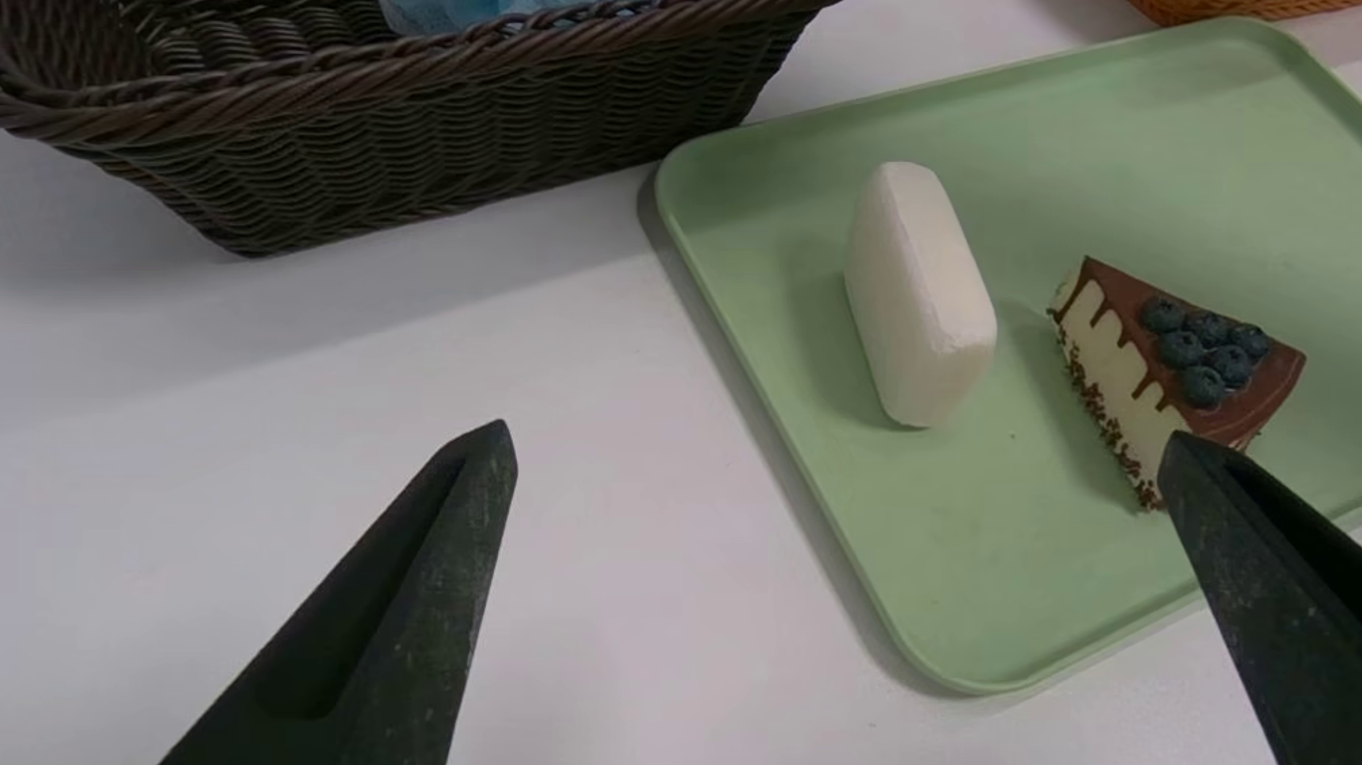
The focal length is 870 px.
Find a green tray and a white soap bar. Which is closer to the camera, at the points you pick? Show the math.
Green tray: at (1173, 153), depth ≈ 43.5 cm
White soap bar: at (914, 284), depth ≈ 29.8 cm
Depths: 29.8 < 43.5
Closer to the camera: white soap bar
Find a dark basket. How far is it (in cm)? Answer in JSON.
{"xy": [315, 128], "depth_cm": 28.0}
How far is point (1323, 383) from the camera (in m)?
0.37
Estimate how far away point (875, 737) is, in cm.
28.2
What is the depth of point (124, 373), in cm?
31.2
